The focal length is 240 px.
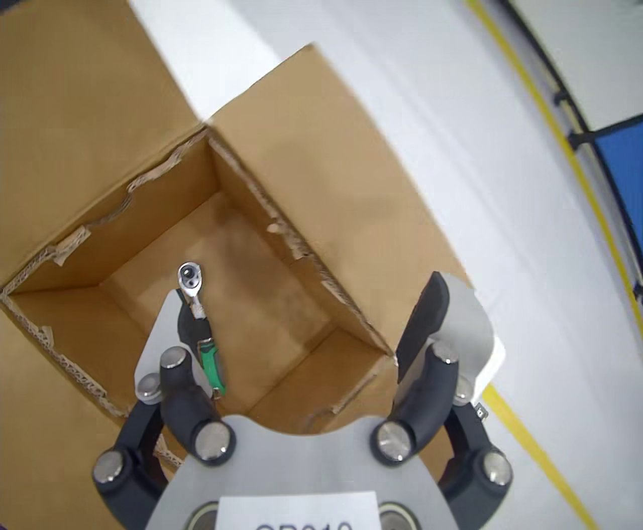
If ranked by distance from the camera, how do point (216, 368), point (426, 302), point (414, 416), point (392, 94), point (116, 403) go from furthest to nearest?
1. point (392, 94)
2. point (216, 368)
3. point (116, 403)
4. point (426, 302)
5. point (414, 416)

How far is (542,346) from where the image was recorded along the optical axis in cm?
139.5

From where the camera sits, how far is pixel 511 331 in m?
1.325

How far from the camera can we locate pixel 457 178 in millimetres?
1256

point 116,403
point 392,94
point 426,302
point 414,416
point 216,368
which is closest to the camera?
point 414,416

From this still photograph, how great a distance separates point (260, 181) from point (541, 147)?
206.6 cm

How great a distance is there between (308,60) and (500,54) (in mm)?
2001

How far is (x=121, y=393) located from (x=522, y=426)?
6.438 feet

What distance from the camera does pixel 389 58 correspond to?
1.167 m

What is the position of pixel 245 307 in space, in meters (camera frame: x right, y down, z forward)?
(-0.104, 0.068, 0.367)

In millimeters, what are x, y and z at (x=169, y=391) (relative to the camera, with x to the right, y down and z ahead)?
(-43, 38, 71)

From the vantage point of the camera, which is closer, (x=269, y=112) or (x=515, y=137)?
(x=269, y=112)

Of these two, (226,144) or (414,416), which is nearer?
(414,416)

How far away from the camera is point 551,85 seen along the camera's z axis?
1.408 metres

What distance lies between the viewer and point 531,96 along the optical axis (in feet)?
4.706

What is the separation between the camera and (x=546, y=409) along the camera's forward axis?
1.389 m

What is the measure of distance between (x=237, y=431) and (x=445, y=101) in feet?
5.527

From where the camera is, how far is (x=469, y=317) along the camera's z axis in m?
0.080

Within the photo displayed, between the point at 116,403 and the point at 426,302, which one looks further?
the point at 116,403

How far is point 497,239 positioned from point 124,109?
1636 millimetres

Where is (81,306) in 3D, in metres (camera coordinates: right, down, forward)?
(-0.262, 0.048, 0.262)

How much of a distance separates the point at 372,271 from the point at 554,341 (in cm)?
192.5

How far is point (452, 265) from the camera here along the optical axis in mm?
264
